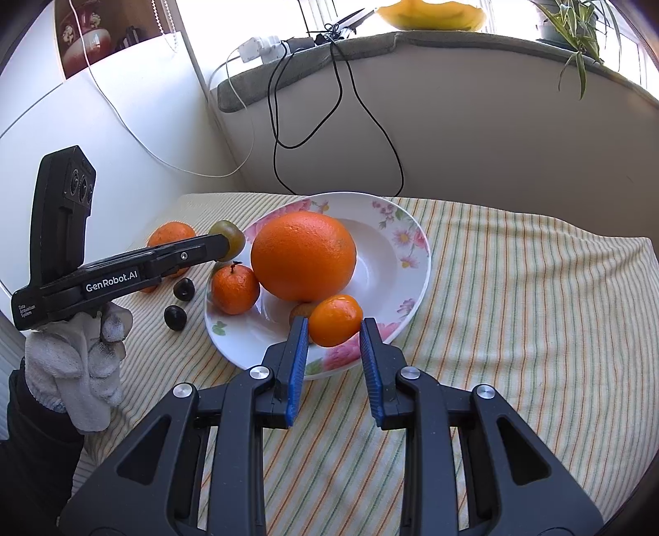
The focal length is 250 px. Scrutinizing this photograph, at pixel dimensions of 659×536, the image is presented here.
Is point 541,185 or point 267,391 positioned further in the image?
point 541,185

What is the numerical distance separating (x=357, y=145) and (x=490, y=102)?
249 millimetres

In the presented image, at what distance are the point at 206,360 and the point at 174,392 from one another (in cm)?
13.5

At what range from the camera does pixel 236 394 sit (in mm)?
63

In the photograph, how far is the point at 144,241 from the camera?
14.68 inches

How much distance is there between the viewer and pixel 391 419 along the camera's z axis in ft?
0.208

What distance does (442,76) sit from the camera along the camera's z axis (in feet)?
0.888

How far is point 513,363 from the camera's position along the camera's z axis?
118mm

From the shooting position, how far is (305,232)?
6.03 inches

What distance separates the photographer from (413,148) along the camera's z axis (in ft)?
1.265

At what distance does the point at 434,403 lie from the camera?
6.1 cm

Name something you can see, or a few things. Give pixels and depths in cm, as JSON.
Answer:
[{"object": "stemmed mandarin", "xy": [234, 289], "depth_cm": 16.2}, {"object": "small mandarin", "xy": [335, 319], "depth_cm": 11.3}]

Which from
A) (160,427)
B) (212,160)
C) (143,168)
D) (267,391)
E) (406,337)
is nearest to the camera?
(160,427)

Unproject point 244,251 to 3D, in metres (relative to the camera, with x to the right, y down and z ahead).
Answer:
(-0.079, -0.009, 0.222)

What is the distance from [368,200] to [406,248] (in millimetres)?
65

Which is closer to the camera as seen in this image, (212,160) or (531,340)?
(531,340)

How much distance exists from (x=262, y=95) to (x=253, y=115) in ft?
0.190

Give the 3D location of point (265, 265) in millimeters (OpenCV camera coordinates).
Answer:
(-43, 3, 161)
